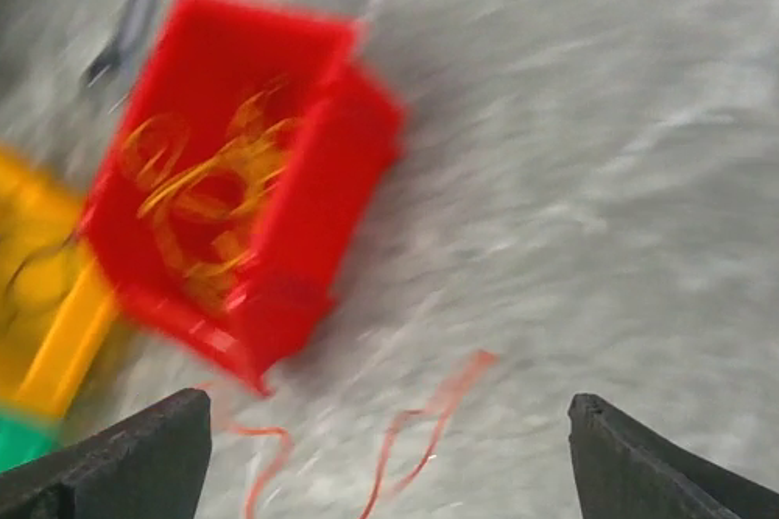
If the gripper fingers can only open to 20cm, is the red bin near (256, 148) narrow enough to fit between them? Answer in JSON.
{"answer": true}
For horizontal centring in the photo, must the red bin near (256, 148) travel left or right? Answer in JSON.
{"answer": "right"}
